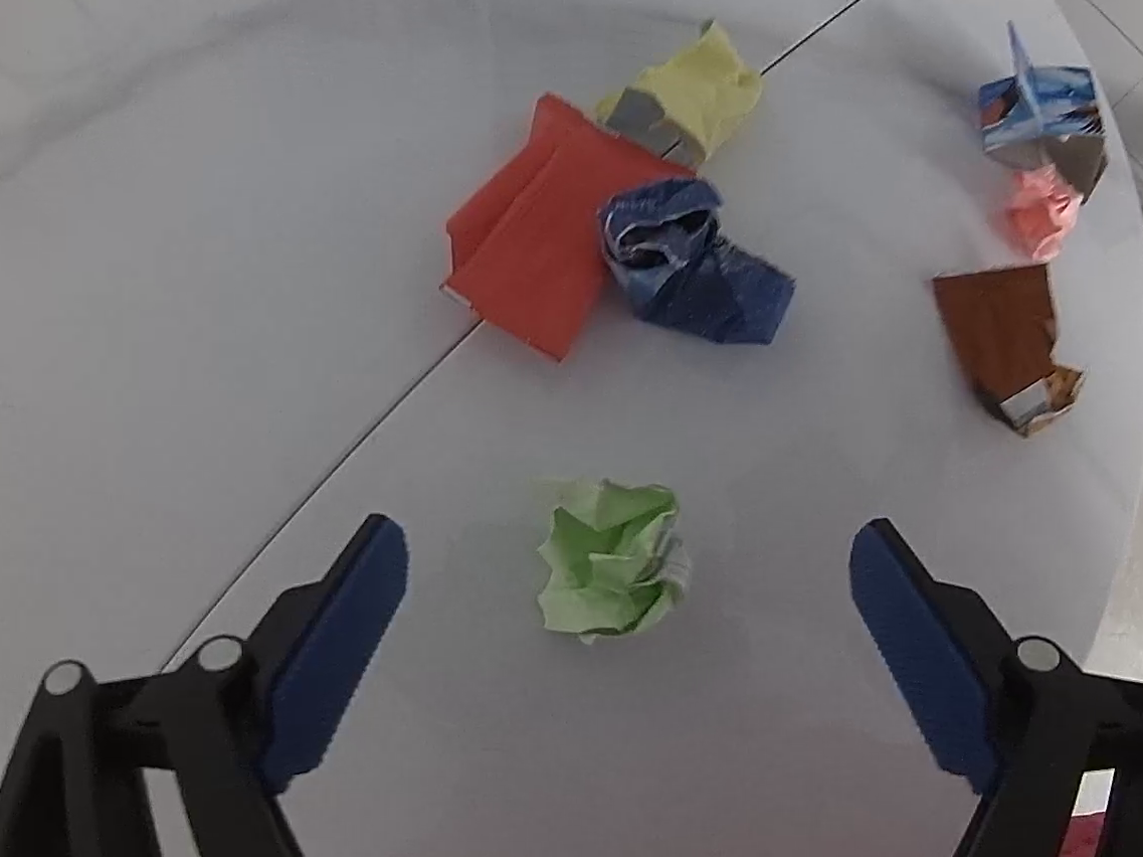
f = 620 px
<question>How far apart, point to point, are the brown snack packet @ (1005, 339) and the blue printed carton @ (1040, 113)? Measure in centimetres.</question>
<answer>11.3 cm</answer>
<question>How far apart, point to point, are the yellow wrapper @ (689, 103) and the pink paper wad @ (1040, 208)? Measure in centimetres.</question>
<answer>14.6 cm</answer>
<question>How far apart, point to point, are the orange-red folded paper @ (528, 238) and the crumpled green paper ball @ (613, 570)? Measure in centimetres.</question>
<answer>8.8 cm</answer>
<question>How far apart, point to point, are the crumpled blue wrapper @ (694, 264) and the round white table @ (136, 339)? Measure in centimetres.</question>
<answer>17.8 cm</answer>
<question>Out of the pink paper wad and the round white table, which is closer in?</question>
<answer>the round white table</answer>
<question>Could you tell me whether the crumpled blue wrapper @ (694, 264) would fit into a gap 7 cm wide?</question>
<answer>yes</answer>
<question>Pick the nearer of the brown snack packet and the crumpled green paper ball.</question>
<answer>the crumpled green paper ball</answer>
